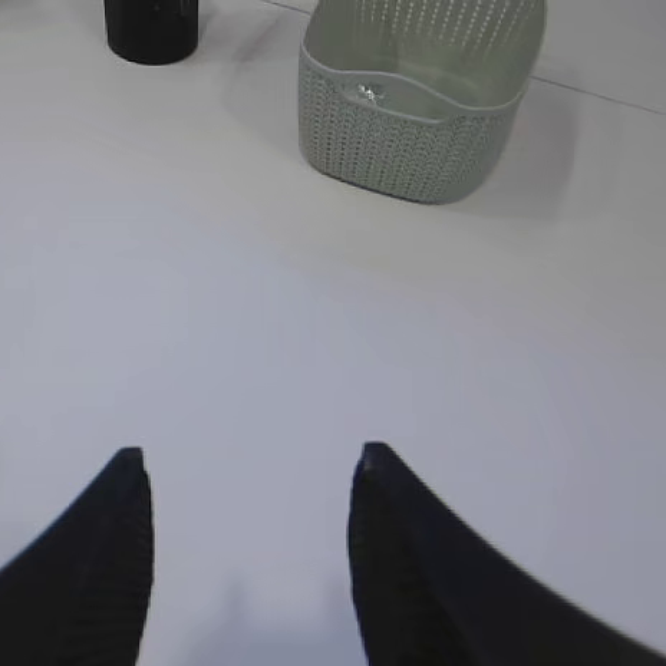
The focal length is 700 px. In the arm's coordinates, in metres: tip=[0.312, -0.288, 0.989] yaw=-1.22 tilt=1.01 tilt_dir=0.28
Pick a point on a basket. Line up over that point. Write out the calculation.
Basket: at (414, 85)
Spot straight below the gripper: (190, 656)
Gap right in the image ≈ 0.129 m
Gap up in the image ≈ 0.317 m
Image right, in the arm's axes = (cos(yaw), sin(yaw)) = (cos(-1.22), sin(-1.22)) = (0.344, -0.939)
Image up, in the arm's axes = (-sin(yaw), cos(yaw)) = (0.939, 0.344)
Move = gap right · image right + gap up · image up = 0.129 · (0.344, -0.939) + 0.317 · (0.939, 0.344) = (0.342, -0.012) m
Goal = tip + move = (0.312, -0.288) + (0.342, -0.012) = (0.654, -0.300) m
Distance to move = √(0.342² + (-0.012)²) = 0.342 m
Lined up already (within 0.02 m)? 0.342 ≥ 0.02, so no
